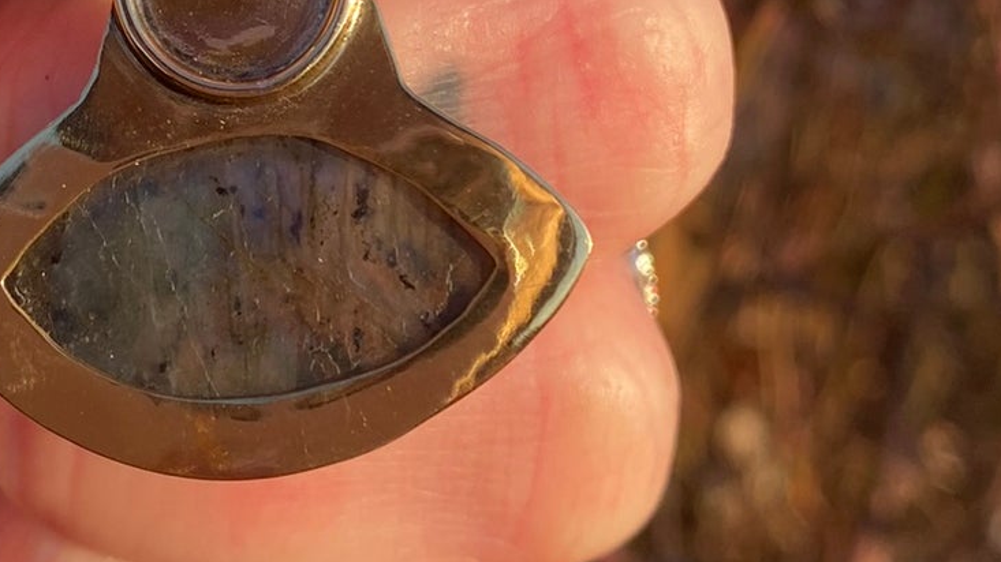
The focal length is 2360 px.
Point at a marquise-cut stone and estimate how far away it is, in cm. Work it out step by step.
Pixel: (251, 273)
Edge pixels: (8, 284), (488, 257)
Size in the image = sqrt((488 - 8)^2 + (284 - 257)^2) = 481 px
Physical size: about 2.6 cm
Depth = focal length * physical size / size in the image = 2360 * 2.6 / 481 = 12.8 cm
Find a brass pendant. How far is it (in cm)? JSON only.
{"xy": [246, 213], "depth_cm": 12.8}
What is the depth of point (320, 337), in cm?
12.8
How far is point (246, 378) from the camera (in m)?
0.128
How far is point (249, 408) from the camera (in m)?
0.127
